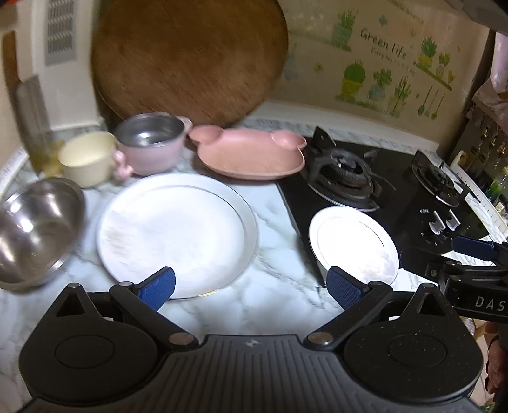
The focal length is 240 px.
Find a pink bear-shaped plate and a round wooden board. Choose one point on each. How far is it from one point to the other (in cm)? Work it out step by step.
Pink bear-shaped plate: at (251, 152), depth ~ 47.5 cm
Round wooden board: at (187, 57), depth ~ 36.0 cm
Offset across the image ~ 20.1 cm
Depth offset = 47.5 - 36.0 = 11.5 cm
Straight-line distance = sqrt(offset across the image**2 + depth offset**2) = sqrt(20.1**2 + 11.5**2) = 23.2 cm
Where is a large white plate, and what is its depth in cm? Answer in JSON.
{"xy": [176, 235], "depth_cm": 30.3}
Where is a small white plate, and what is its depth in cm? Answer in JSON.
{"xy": [354, 245], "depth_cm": 34.1}
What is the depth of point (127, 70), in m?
0.338
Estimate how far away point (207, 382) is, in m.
0.043
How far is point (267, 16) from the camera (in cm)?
32.9
